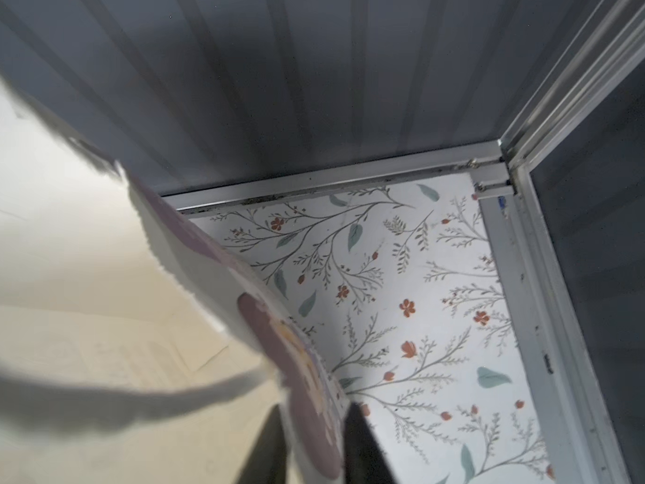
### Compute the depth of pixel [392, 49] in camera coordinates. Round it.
10 in.

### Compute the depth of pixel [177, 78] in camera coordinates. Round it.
10 in.

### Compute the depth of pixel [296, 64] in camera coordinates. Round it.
10 in.

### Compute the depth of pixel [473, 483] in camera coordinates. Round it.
11 in.

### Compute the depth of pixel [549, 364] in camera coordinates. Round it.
13 in.

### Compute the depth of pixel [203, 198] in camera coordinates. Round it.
16 in.

